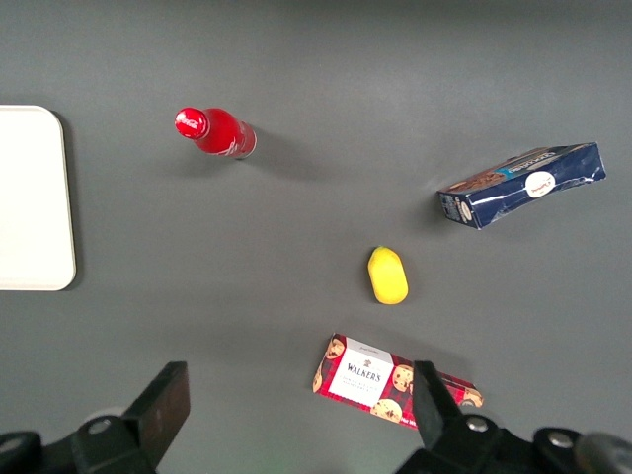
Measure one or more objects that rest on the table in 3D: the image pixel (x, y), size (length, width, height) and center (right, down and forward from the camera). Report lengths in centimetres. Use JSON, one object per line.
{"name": "red bottle", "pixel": [216, 131], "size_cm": [4.8, 4.4, 18.4], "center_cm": [-10.3, -11.7, 44.1]}
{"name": "blue cookie box", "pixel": [531, 176], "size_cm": [14.9, 4.5, 13.7], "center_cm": [23.3, -6.6, 46.7]}
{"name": "yellow lemon", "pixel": [388, 279], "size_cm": [7.4, 4.6, 5.2], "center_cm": [9.7, 5.1, 53.0]}

